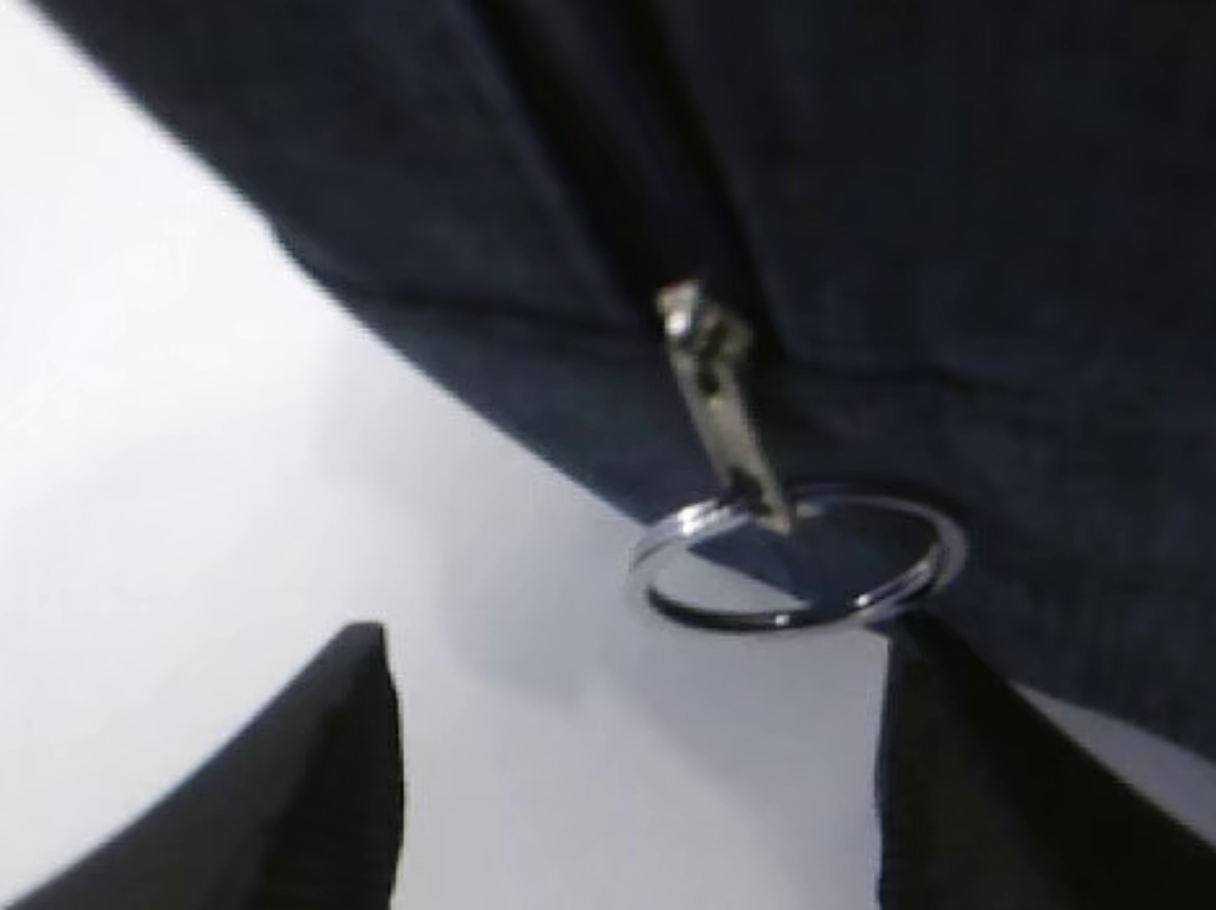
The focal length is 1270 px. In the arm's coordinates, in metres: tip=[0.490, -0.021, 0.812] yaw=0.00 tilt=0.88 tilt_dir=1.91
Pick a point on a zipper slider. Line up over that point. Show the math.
Zipper slider: pixel (707, 337)
Spot straight below the gripper: (792, 781)
Error right in the picture: about 0.022 m, after correcting for the viewing angle (in raw pixels, the point is left of the landing spot)
Error up in the picture: about 0.015 m
Picture right, in the arm's axes = (cos(yaw), sin(yaw)) = (cos(0.00), sin(0.00)) = (1.000, 0.000)
Picture up, in the arm's axes = (-sin(yaw), cos(yaw)) = (0.000, 1.000)
Move = error right * picture right + error up * picture up = 0.022 * (1.000, 0.000) + 0.015 * (0.000, 1.000) = (0.022, 0.015) m
Target = tip + move = (0.490, -0.021) + (0.022, 0.015) = (0.512, -0.006) m
Length of the move = sqrt(0.022^2 + 0.015^2) = 0.027 m
Already lined up (within 0.02 m)? 0.027 >= 0.02, so no
